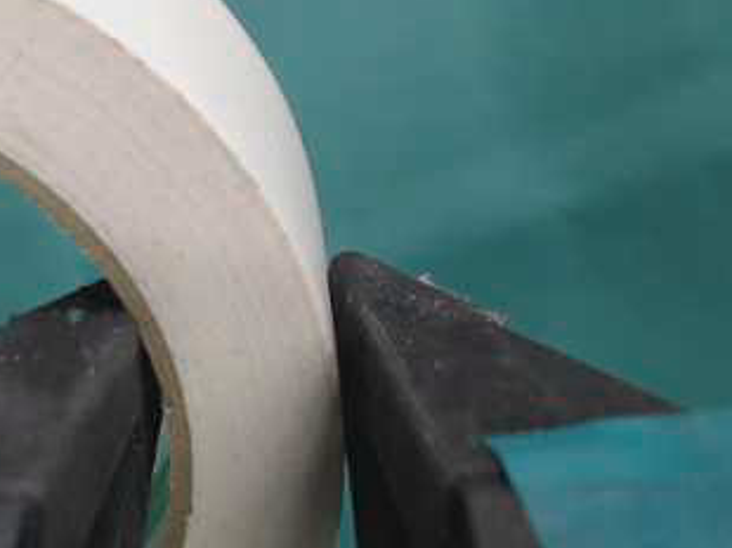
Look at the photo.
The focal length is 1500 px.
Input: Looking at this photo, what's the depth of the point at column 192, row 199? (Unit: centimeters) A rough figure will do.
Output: 12cm
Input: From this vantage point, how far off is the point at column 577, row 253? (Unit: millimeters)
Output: 400mm
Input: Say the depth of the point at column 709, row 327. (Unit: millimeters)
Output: 380mm
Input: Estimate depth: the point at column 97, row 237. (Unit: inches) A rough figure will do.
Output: 5in
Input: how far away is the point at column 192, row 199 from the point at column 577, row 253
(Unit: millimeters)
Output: 286mm
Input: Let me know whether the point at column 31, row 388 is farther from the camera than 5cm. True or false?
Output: True
